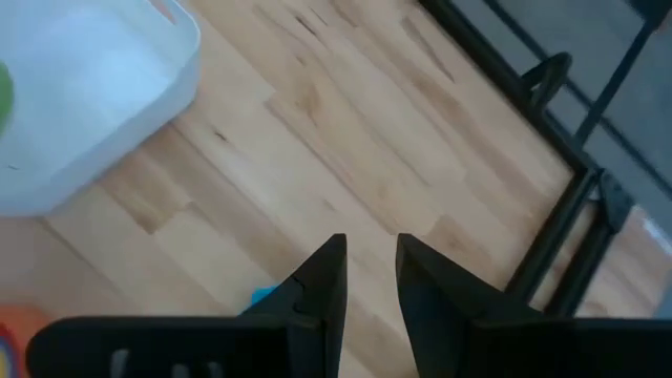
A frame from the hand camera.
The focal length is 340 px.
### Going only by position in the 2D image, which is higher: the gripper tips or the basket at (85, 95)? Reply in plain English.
The basket at (85, 95) is higher in the 2D image.

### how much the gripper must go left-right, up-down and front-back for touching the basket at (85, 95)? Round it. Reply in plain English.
Measured from the fingertips in the gripper frame, the basket at (85, 95) lies 23 cm to the left, 3 cm up and 21 cm forward.

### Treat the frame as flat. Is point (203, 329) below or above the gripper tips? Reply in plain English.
In the frame, point (203, 329) is below the gripper tips.

